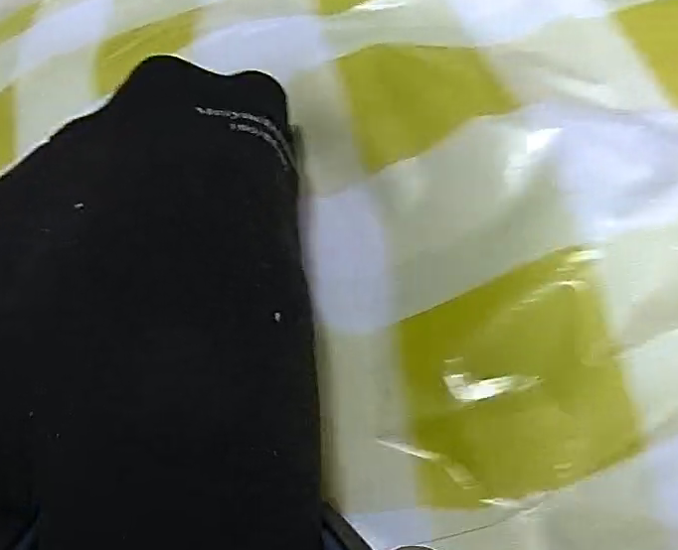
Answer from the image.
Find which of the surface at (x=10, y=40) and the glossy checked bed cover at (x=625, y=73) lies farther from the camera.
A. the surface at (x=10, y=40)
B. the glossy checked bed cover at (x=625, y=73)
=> A. the surface at (x=10, y=40)
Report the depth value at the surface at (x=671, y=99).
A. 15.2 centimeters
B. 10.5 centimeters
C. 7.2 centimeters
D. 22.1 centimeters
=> D. 22.1 centimeters
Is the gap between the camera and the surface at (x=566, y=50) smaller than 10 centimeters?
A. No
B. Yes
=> A. No
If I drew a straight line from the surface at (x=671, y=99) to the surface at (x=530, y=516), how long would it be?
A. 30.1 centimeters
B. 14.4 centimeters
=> B. 14.4 centimeters
